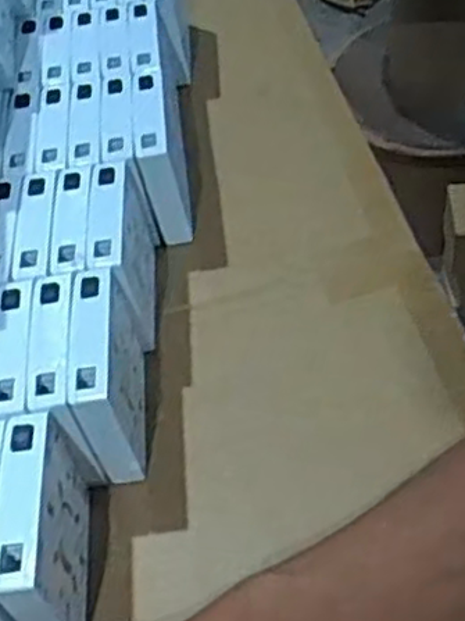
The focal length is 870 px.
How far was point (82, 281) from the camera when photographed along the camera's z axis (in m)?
0.475

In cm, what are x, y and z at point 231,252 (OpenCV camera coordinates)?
(-0.1, -3.9, 58.2)

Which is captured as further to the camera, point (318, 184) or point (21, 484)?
point (318, 184)

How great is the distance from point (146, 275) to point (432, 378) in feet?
0.622

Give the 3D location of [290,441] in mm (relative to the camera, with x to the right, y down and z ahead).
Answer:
(34, 74, 506)

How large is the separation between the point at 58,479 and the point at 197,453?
0.302 ft

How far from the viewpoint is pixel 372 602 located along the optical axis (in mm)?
371

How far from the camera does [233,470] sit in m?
0.500

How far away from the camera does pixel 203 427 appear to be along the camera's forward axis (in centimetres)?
51.6

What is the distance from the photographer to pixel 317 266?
22.41 inches

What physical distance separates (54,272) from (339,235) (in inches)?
7.88

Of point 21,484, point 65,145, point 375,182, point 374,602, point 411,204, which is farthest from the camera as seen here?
point 411,204

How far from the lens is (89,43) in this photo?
60.9 cm

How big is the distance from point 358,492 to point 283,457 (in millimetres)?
46

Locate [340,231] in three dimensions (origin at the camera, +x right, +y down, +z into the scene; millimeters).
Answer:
(74, -54, 587)

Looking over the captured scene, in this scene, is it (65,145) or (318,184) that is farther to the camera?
(318,184)

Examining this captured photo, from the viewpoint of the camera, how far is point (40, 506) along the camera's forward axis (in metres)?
0.409

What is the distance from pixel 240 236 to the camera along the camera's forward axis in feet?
1.932

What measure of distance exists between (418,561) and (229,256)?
26.1cm

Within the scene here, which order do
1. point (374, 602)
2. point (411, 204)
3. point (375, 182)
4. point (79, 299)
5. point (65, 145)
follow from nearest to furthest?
1. point (374, 602)
2. point (79, 299)
3. point (65, 145)
4. point (375, 182)
5. point (411, 204)

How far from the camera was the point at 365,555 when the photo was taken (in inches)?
14.91

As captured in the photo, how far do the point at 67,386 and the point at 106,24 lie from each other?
308 millimetres

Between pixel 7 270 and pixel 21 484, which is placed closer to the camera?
pixel 21 484
